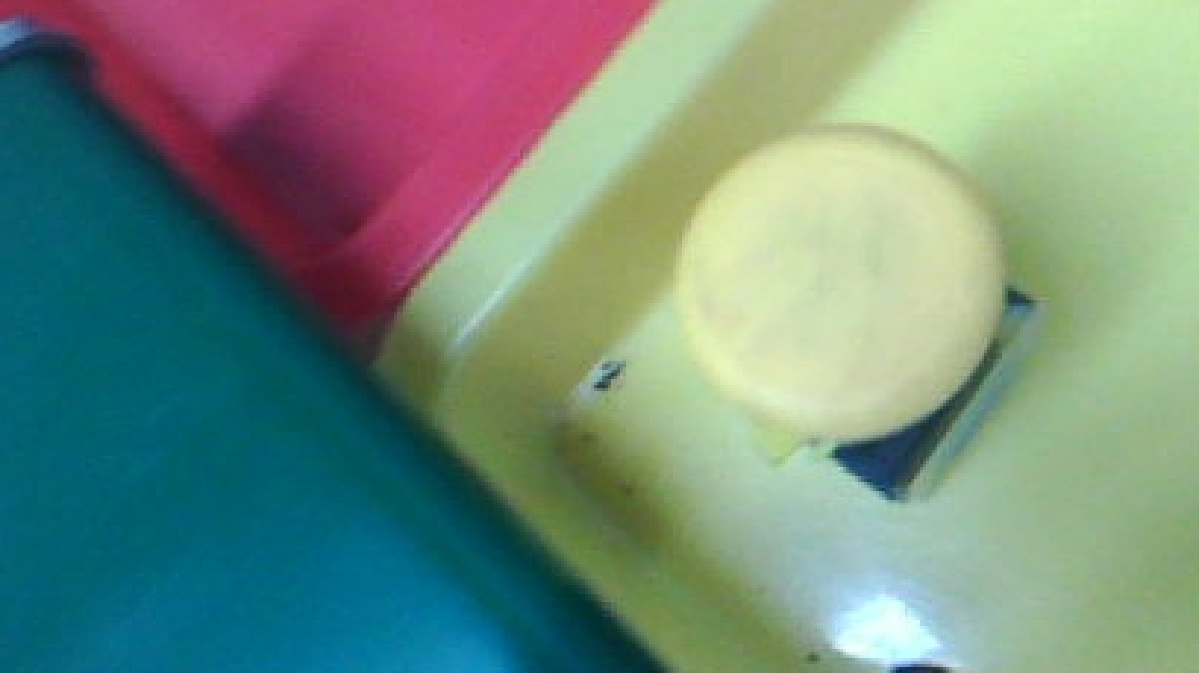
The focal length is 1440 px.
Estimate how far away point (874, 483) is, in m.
0.21
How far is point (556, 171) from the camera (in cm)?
23.2
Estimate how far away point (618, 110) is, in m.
0.23
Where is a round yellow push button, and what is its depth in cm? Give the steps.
Position in the image: (841, 254)
Endpoints: (698, 354), (985, 211)
Size in pixels = sqrt((985 - 698)**2 + (354 - 211)**2) = 321 px
Physical size ~ 3.6 cm
Distance = focal length * physical size / size in pixels = 1440 * 3.6 / 321 = 16.1 cm
